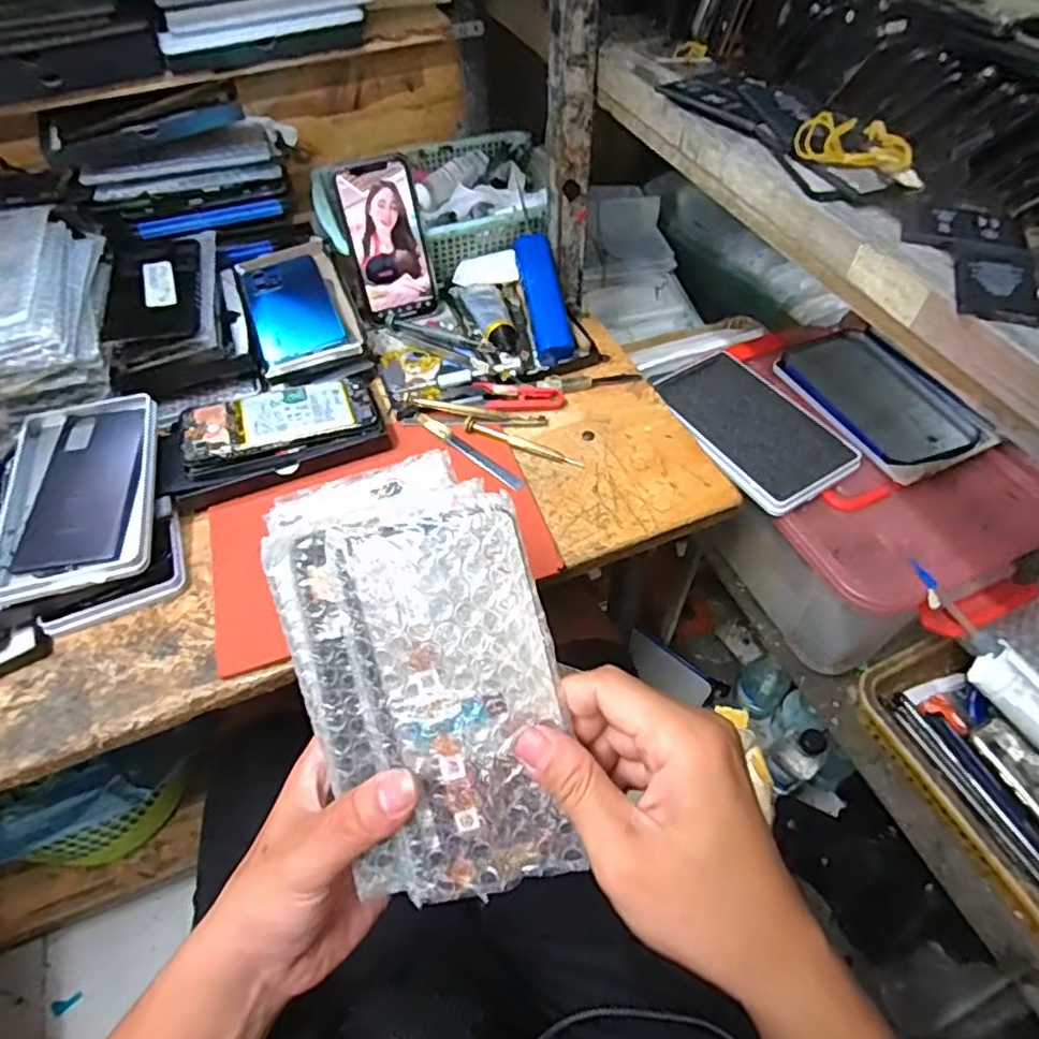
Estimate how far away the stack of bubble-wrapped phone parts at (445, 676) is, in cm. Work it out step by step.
Opposite edges: (368, 472), (491, 895)
Physical span parallel to the image plane: about 18.9 cm
Span in the image = sqrt((491 - 368)^2 + (895 - 472)^2) = 441 px
Focal length: about 650 px
Distance = focal length * physical span / span in the image = 650 * 18.9 / 441 = 27.9 cm
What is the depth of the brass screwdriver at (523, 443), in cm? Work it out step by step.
Opposite edges: (463, 422), (582, 467)
Physical span parallel to the image plane: about 11.2 cm
Span in the image = sqrt((582 - 463)^2 + (467 - 422)^2) = 127 px
Distance = focal length * physical span / span in the image = 650 * 11.2 / 127 = 57.3 cm
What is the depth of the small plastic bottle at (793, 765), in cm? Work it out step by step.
Opposite edges: (793, 730), (793, 792)
Physical span parallel to the image plane: about 8.2 cm
Span in the image = 792 - 730 = 62 px
Distance = focal length * physical span / span in the image = 650 * 8.2 / 62 = 86.0 cm
